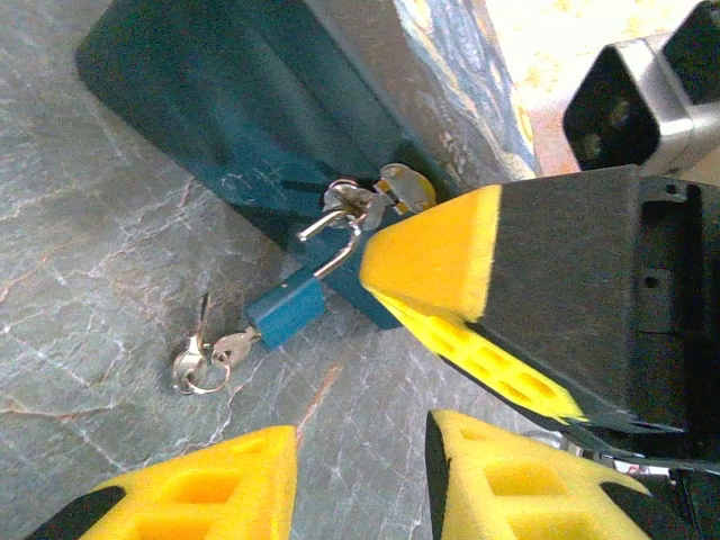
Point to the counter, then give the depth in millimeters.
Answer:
[79, 249], 117 millimeters

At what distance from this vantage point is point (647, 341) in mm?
95

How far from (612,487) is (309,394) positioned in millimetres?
122

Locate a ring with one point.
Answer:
(226,378)

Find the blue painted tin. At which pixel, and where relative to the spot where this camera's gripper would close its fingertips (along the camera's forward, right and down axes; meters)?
(226, 101), offset (0.029, -0.037, -0.082)

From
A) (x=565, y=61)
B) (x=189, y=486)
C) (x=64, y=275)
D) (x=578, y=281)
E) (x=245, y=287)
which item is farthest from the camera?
(x=565, y=61)

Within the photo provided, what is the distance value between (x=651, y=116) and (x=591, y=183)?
0.05m

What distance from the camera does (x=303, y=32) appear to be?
0.10 metres

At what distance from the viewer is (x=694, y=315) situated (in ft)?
0.32

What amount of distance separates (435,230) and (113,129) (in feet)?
0.33

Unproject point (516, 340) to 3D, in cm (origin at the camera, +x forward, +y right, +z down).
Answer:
(8.9, 3.3, 1.4)

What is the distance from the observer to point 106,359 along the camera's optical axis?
0.380ft

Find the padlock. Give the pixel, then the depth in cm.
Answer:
(287,314), 14.5 cm

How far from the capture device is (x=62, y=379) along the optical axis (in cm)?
10.7

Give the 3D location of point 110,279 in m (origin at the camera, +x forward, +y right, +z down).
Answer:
(0.122, -0.067, 0.002)

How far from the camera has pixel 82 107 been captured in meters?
0.13

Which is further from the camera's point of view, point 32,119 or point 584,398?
point 32,119

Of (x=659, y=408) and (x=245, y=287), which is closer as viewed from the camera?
(x=659, y=408)

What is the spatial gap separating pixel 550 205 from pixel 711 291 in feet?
0.13

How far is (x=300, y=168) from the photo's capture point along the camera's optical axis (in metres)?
0.14

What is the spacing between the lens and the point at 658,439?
10.1 centimetres

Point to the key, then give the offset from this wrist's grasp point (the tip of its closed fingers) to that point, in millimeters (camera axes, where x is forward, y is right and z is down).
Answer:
(233, 345), offset (54, -42, -10)
